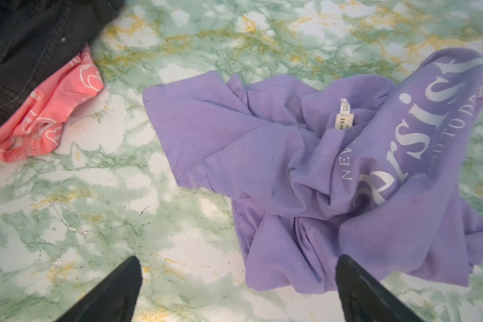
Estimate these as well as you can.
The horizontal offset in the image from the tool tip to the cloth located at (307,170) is 7 centimetres right.
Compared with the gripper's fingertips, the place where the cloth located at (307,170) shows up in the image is higher.
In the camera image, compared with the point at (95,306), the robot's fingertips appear higher.
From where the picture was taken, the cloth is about 19 centimetres away.
